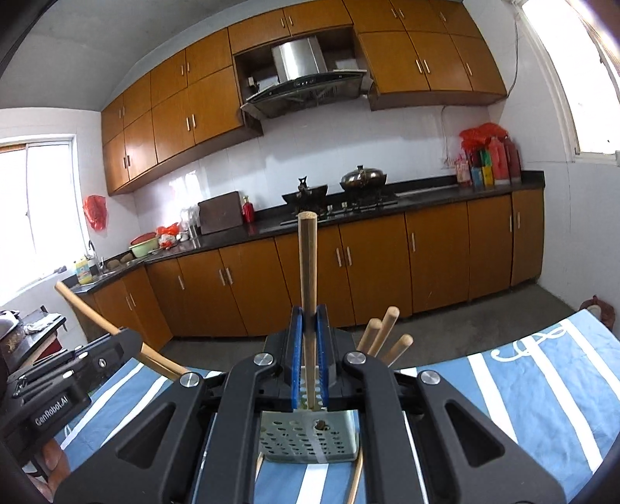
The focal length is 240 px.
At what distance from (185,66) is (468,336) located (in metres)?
2.75

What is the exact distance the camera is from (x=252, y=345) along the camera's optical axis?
1570 mm

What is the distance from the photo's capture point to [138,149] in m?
1.53

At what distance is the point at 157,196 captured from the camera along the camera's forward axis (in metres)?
2.03

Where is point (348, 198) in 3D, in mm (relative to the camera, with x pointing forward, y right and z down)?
(1568, 255, -359)

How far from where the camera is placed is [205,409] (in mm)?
61

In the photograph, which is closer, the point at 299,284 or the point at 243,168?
the point at 299,284

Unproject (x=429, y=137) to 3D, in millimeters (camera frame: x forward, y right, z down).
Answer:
(1572, 946, -902)

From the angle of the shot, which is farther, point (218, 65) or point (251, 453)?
point (218, 65)

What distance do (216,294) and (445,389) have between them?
1649mm

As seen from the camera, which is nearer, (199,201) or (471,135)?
(471,135)

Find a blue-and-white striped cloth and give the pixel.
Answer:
(543, 380)

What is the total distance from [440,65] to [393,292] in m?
1.61

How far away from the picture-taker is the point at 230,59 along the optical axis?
4.097 feet

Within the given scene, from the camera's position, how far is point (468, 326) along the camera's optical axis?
1167 mm

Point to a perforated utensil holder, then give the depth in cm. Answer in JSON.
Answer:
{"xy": [305, 438], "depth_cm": 20.7}

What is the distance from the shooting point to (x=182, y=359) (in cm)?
148.6

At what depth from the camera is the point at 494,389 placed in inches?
9.55

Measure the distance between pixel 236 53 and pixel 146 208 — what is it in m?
1.78
